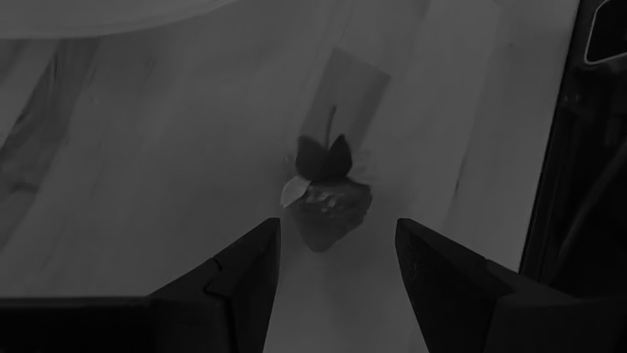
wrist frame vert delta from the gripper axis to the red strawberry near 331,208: 0.006 meters up
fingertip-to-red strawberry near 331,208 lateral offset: 0.004 meters left
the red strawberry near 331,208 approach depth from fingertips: 0.010 meters
